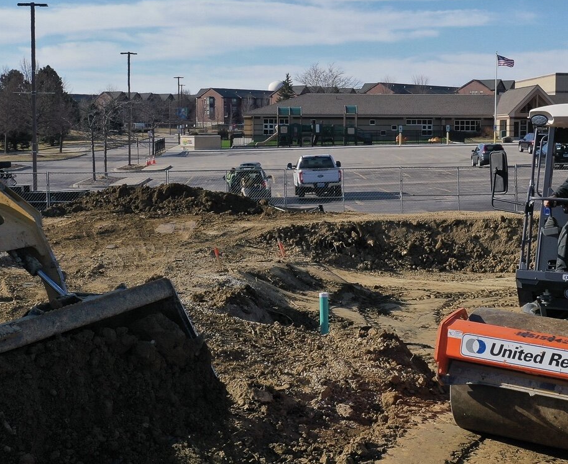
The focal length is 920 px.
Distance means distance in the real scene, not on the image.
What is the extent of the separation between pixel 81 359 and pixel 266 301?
30.3 feet

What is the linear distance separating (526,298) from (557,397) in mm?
1382

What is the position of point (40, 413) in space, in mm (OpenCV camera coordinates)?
(-1346, 1008, 4953)

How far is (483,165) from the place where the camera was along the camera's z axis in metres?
47.3

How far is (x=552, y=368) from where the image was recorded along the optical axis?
7.67 metres

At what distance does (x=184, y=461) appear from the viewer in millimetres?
5591

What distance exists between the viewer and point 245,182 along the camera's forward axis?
32.2m

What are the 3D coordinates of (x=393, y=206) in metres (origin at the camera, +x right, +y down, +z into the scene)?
(3.75, -0.87, 32.12)

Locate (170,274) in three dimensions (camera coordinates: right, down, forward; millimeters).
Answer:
(-2025, 756, 16249)

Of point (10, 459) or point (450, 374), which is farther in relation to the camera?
point (450, 374)

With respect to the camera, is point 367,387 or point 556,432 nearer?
point 556,432

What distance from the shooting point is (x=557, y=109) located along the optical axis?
8865mm

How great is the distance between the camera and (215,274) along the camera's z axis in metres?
15.8

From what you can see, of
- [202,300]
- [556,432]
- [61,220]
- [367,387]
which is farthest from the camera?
[61,220]

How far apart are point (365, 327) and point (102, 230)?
10490 mm

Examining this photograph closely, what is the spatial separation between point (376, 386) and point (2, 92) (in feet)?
217

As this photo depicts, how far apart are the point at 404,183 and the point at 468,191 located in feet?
12.3

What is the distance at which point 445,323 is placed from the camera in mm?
8172

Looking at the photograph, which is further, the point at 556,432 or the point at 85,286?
the point at 85,286

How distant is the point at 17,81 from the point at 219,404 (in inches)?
2905

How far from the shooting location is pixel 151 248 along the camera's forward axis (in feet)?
65.8

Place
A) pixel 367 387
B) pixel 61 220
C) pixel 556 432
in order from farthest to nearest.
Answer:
pixel 61 220
pixel 367 387
pixel 556 432

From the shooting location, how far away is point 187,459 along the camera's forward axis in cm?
562
